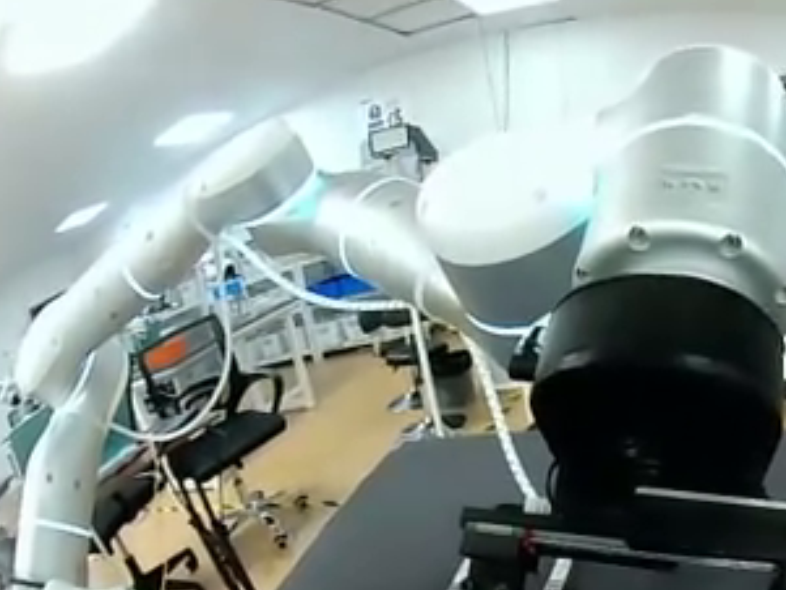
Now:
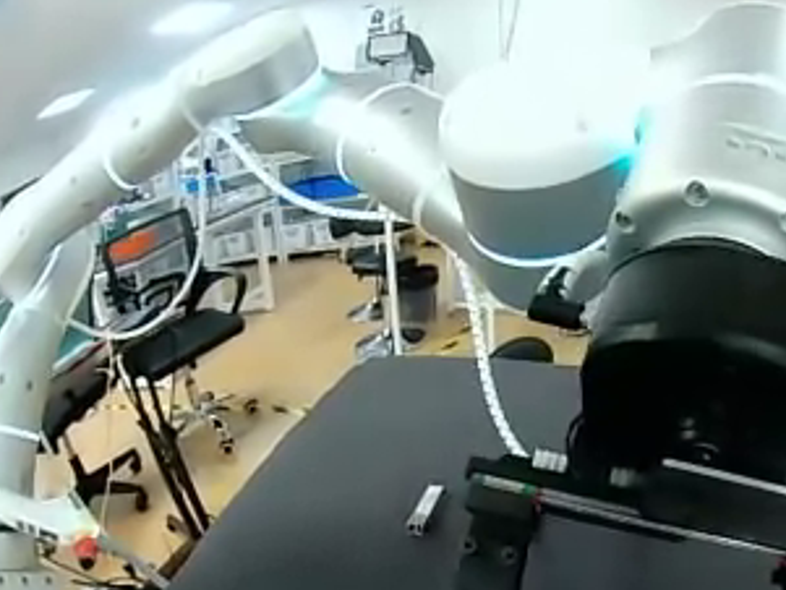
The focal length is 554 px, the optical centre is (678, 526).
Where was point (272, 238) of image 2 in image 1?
[305, 338]
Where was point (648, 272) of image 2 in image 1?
[564, 309]
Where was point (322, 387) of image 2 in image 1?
[361, 474]
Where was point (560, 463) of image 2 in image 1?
[542, 502]
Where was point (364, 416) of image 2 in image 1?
[400, 496]
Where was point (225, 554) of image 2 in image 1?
out of view
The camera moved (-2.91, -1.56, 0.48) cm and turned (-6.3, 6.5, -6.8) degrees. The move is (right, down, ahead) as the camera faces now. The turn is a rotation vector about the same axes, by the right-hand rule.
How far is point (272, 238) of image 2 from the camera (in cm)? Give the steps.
In image 1: (305, 338)
Lens distortion: too large to triangulate
Depth by eye ≈ 313.6 cm
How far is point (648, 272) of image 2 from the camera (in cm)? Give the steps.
In image 1: (564, 309)
Lens distortion: too large to triangulate
Depth by eye ≈ 11.6 cm
